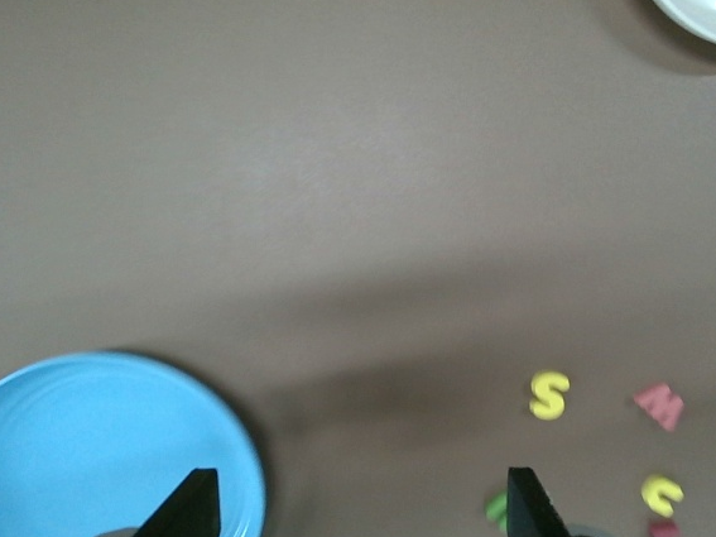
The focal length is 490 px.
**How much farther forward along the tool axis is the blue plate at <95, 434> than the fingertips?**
~15.1 centimetres

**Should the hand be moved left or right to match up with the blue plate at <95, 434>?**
left

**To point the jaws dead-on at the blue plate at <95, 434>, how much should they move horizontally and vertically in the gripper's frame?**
left 18.7 centimetres; down 4.3 centimetres

